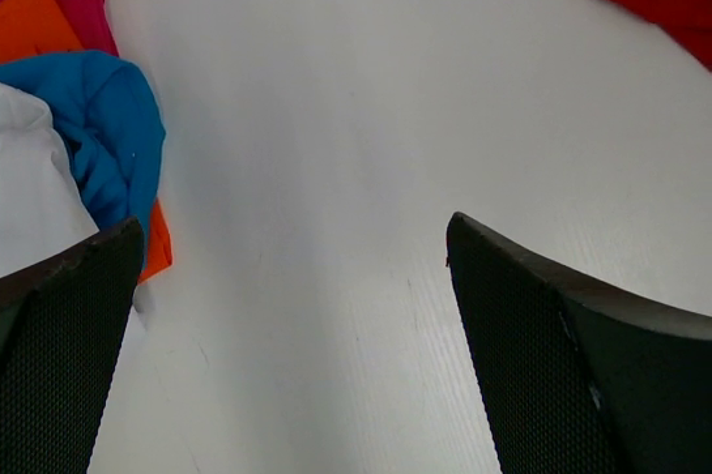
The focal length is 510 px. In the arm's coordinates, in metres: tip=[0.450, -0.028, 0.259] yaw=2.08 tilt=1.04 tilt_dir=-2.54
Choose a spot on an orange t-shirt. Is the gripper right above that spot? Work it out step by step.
Orange t-shirt: at (28, 26)
Going straight down, the gripper lands at: (347, 235)
Error right in the image ≈ -0.247 m
Error up in the image ≈ 0.165 m
Image right, in the arm's axes = (cos(yaw), sin(yaw)) = (cos(2.08), sin(2.08)) = (-0.487, 0.873)
Image up, in the arm's axes = (-sin(yaw), cos(yaw)) = (-0.873, -0.487)
Move = error right * image right + error up * image up = -0.247 * (-0.487, 0.873) + 0.165 * (-0.873, -0.487) = (-0.024, -0.296) m
New position = tip + move = (0.450, -0.028) + (-0.024, -0.296) = (0.426, -0.324) m
Length of the move = sqrt((-0.024)^2 + (-0.296)^2) = 0.297 m
Lined up (within 0.02 m)? 0.297 >= 0.02, so no
